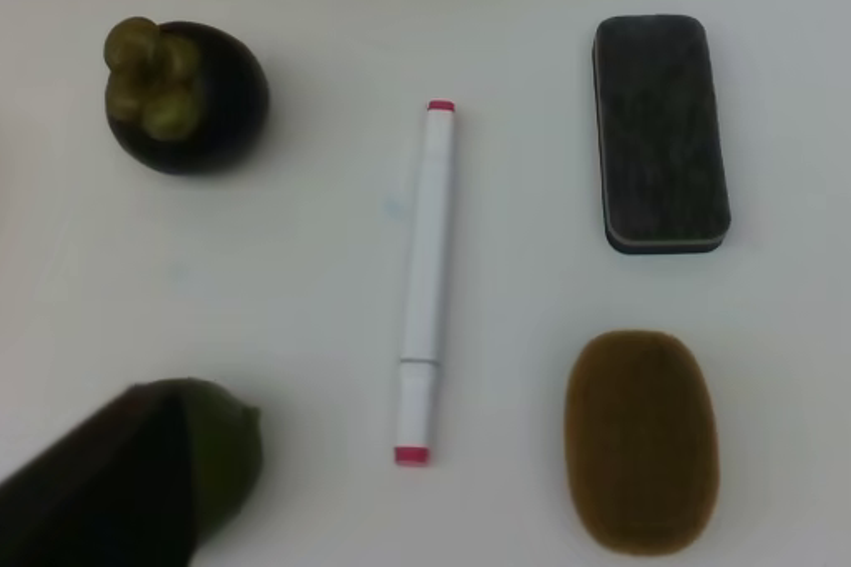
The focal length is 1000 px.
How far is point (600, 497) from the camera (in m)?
0.338
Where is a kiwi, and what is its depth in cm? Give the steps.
Position in the image: (640, 439)
Edges: (565, 447), (717, 439)
Apparent size = sqrt((717 - 565)^2 + (447 - 439)^2) = 152 px
Actual size ≈ 5.3 cm
Distance = focal length * actual size / apparent size = 1000 * 5.3 / 152 = 34.9 cm
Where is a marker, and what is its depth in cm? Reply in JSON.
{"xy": [421, 276], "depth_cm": 40.1}
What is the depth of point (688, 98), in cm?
42.9
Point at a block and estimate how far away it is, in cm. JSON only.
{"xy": [657, 130], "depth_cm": 42.2}
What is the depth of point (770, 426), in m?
0.386
